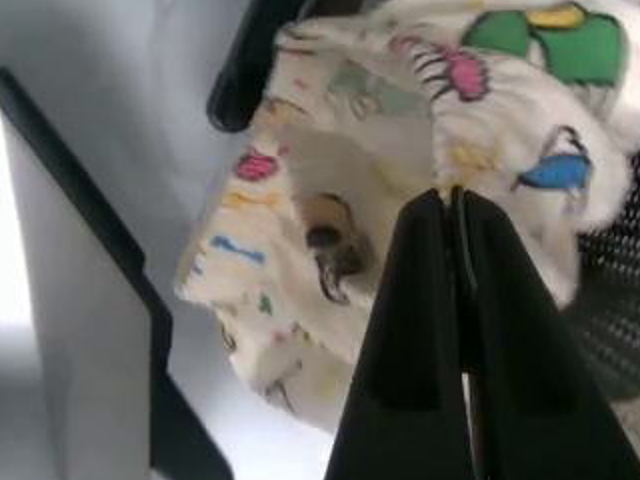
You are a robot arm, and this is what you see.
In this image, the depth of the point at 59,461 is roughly 13.8 inches.
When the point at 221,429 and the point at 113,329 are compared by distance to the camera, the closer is the point at 113,329.
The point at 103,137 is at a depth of 22.2 inches.
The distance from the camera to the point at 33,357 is 13.2 inches.
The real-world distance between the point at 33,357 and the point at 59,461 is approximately 2.3 inches.
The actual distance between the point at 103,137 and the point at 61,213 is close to 9.7 inches.
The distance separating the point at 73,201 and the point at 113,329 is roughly 2.9 inches.
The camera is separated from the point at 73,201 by 13.3 inches.
